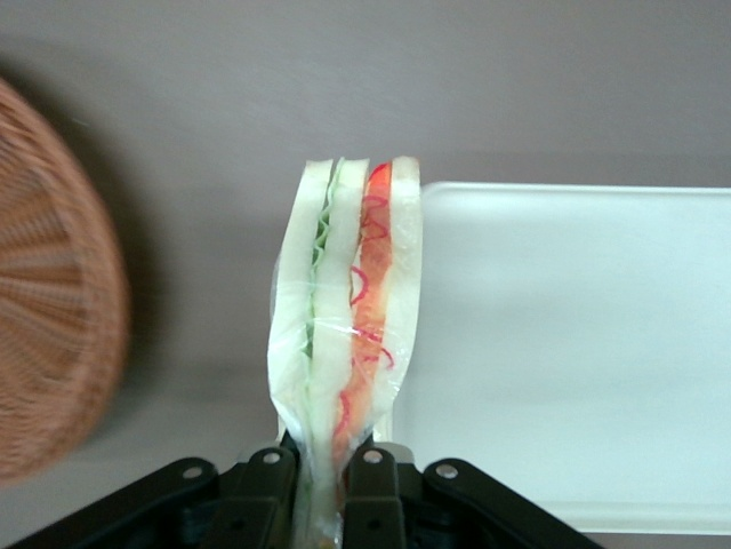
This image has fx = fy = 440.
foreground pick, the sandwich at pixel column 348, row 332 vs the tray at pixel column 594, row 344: The sandwich
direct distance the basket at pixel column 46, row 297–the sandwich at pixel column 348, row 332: 26.9 centimetres
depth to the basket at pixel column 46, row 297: 29.7 centimetres
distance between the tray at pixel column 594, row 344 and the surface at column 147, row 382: 32.5 centimetres
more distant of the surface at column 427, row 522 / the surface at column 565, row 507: The surface at column 565, row 507
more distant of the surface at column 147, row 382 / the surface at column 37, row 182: The surface at column 147, row 382
